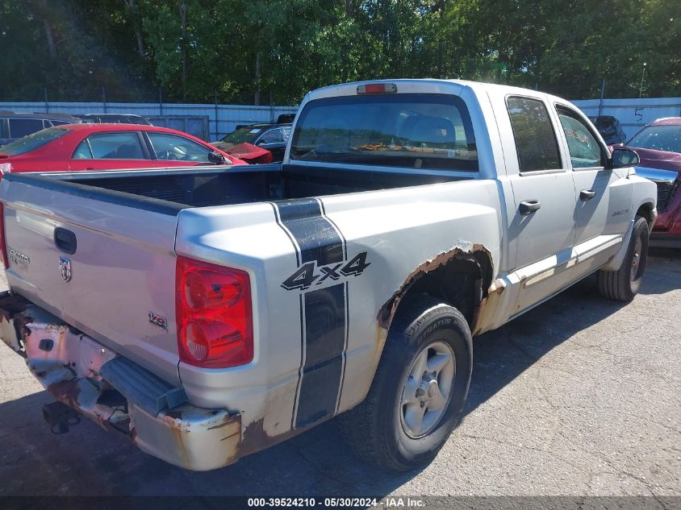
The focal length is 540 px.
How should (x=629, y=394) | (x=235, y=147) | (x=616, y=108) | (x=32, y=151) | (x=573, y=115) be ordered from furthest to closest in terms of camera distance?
(x=616, y=108)
(x=235, y=147)
(x=32, y=151)
(x=573, y=115)
(x=629, y=394)

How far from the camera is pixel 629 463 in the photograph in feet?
9.61

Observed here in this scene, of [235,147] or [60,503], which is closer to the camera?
[60,503]

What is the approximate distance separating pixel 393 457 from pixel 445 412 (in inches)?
19.9

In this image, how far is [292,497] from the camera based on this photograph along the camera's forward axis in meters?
2.61

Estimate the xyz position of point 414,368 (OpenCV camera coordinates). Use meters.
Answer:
(0.37, 0.57, 2.72)

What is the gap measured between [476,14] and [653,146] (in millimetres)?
24521

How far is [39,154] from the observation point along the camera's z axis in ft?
23.5

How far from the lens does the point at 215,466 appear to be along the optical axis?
192cm

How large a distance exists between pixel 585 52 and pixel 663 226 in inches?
860

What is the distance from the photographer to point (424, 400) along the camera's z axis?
9.24 ft

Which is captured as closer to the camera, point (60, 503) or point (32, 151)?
point (60, 503)

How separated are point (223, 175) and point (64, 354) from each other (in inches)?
71.9

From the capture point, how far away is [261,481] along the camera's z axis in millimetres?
2722

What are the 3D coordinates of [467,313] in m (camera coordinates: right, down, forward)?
(0.75, 0.34, 3.20)

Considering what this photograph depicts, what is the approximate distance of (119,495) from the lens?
258cm

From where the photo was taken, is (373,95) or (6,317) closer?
(6,317)

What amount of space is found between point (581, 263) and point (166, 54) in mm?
23343

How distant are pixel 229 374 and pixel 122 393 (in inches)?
19.3

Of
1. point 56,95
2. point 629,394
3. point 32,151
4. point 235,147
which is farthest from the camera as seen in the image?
point 56,95

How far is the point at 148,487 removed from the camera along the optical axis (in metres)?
2.66

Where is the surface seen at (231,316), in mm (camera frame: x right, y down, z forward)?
(-376, 211, 1858)

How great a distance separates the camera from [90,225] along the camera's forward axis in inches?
88.3
